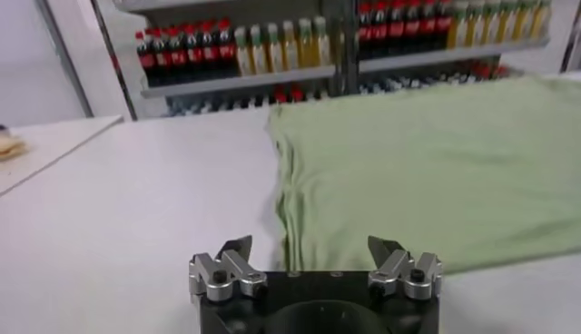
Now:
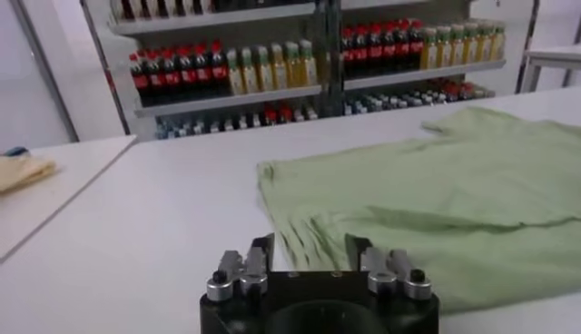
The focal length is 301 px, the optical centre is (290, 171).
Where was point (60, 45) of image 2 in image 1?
[75, 24]
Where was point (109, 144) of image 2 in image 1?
[91, 124]
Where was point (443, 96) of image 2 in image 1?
[472, 79]
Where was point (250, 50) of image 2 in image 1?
[259, 27]
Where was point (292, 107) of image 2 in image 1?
[304, 90]
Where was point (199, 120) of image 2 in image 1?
[207, 101]
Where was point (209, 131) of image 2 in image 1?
[216, 111]
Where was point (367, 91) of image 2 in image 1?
[385, 73]
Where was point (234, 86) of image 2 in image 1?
[242, 67]
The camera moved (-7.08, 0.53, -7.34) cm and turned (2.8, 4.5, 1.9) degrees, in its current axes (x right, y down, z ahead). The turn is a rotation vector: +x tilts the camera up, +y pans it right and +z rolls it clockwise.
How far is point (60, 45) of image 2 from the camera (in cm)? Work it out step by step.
Same point in image 1: (75, 24)
Lens distortion: small
With the camera's turn undone = (75, 24) rotated by (-2.8, -4.5, -1.9) degrees = (38, 41)
Shift in x = 38 - 60 = -22 px
Pixels from centre = 38 - 290 = -252 px
Depth = (focal length × move right - pixels from centre × move ahead) / shift = (301 × (-7.08) - (-252) × (-7.34)) / (-22) = (-2131.08 - 1849.68) / (-22) = -3980.76 / (-22) = 180.9 cm
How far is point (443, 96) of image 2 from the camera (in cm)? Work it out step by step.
Same point in image 1: (472, 79)
Lens distortion: small
With the camera's turn undone = (472, 79) rotated by (-2.8, -4.5, -1.9) degrees = (436, 93)
Shift in x = 436 - 443 = -7 px, too small to triangulate
Estimated depth ≈ 156.9 cm
